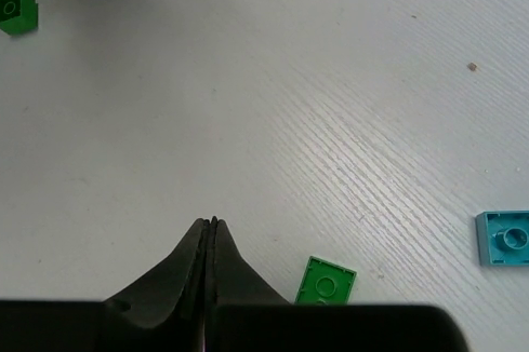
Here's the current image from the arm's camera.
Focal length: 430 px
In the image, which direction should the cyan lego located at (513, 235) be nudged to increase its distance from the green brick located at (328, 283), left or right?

right

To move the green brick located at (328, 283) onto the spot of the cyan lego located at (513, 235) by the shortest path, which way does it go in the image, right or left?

right

